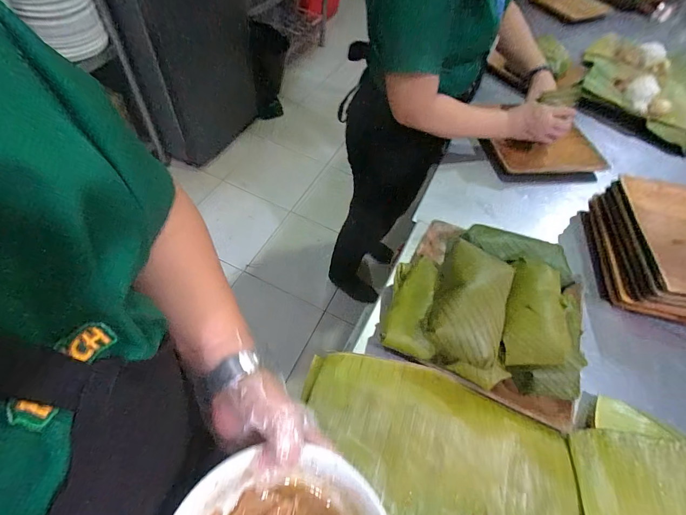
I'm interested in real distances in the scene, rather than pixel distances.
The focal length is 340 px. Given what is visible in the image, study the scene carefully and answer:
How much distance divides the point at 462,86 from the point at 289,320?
43.48 inches

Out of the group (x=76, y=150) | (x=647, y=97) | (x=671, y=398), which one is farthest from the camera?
(x=647, y=97)

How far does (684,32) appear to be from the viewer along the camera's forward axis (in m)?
1.389

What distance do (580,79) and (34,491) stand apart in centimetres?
129.7

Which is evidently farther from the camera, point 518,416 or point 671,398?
point 671,398

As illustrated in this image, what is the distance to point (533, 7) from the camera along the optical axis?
133.9 centimetres

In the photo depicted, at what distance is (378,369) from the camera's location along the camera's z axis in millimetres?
434

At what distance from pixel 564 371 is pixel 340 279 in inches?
46.26

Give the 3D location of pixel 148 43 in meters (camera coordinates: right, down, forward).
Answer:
(-0.906, -0.997, 1.590)

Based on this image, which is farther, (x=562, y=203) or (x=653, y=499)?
(x=562, y=203)

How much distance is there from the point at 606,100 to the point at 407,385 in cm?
104.0

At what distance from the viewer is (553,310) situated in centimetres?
40.2

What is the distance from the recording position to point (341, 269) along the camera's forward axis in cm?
154.9

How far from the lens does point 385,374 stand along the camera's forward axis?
0.432 metres

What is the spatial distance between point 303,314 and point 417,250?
1014 millimetres

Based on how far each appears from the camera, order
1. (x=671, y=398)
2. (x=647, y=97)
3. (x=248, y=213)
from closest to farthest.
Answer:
(x=671, y=398)
(x=647, y=97)
(x=248, y=213)

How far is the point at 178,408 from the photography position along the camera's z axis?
0.981 feet

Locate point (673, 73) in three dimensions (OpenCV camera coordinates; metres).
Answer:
(1.054, -0.587, 1.087)

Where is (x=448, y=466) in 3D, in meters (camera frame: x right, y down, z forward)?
(0.121, 0.241, 0.394)

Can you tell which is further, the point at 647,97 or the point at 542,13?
the point at 542,13

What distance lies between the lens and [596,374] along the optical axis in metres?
0.476

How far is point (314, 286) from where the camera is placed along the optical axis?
1.555m

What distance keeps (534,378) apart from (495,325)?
97 millimetres
